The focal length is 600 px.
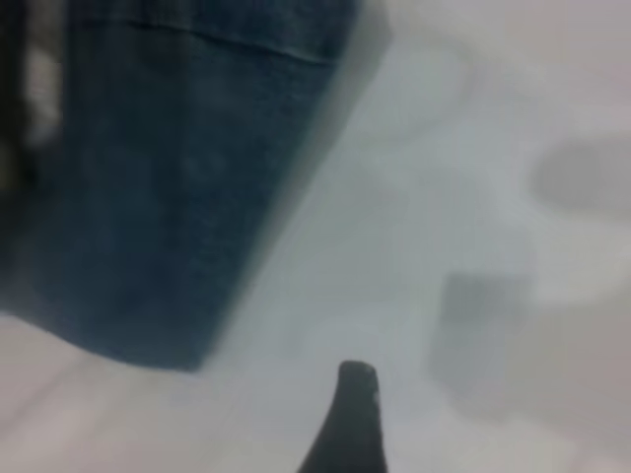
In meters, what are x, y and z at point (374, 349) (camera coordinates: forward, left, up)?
(0.247, -0.026, -0.044)

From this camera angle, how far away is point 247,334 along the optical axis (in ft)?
0.87

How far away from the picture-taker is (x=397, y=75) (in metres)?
0.24

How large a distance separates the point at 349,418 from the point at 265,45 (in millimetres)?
174

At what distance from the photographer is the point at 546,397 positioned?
0.747ft

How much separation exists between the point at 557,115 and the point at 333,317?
0.12 metres

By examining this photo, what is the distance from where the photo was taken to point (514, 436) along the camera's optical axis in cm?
23.2

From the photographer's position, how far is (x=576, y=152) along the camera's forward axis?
22.1 cm

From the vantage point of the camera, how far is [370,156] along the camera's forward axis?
0.802 ft

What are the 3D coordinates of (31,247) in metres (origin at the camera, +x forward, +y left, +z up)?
(0.279, 0.128, -0.003)

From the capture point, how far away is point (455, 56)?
0.762ft

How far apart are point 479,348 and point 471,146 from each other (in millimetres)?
78

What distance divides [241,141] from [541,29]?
12.1 cm

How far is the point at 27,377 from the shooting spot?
301 millimetres

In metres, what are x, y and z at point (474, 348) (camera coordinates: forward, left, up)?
(0.235, -0.064, -0.042)

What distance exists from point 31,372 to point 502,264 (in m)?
0.23

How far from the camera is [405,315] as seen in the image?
243 mm

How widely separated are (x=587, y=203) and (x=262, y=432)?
0.16 m
